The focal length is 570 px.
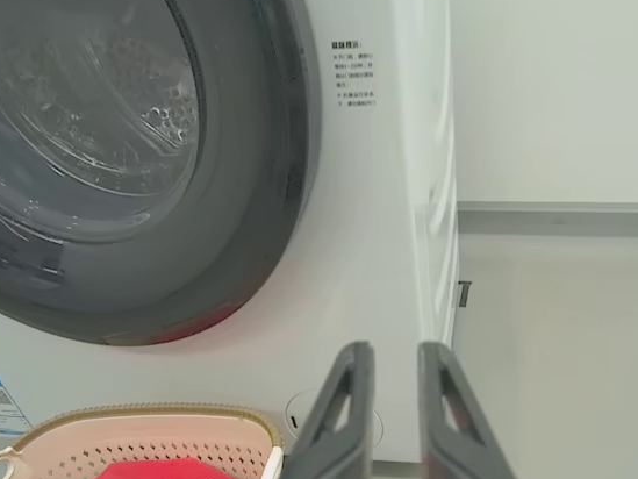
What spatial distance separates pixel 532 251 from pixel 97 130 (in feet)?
2.442

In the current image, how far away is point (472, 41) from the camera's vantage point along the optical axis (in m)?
0.910

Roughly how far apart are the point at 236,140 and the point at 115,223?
0.592 ft

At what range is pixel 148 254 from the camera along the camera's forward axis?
0.495 meters

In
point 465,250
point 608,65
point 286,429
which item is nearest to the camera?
point 286,429

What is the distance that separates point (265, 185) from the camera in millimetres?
421

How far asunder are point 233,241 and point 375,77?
160 mm

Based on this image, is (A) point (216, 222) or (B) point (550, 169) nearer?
(A) point (216, 222)

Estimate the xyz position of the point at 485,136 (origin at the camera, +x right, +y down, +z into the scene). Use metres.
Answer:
(0.283, -0.175, 0.982)

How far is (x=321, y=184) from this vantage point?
449mm

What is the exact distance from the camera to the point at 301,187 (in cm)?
41.7

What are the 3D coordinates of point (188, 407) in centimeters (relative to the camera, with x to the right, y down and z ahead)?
(-12.6, 16.3, 55.8)

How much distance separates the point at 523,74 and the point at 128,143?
0.647 m

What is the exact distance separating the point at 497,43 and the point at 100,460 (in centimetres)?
79.1

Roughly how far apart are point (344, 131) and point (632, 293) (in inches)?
25.32

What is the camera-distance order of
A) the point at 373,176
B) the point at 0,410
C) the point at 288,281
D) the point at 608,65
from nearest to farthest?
the point at 373,176 → the point at 288,281 → the point at 0,410 → the point at 608,65

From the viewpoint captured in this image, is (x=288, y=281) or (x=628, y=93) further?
(x=628, y=93)

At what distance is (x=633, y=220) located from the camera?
1.038 m

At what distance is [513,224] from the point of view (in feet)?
3.582

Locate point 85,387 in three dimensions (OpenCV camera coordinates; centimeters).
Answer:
(-25.5, 16.3, 63.8)

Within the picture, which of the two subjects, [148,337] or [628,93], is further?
[628,93]

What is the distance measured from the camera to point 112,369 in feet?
2.012

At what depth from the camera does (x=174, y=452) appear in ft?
1.894
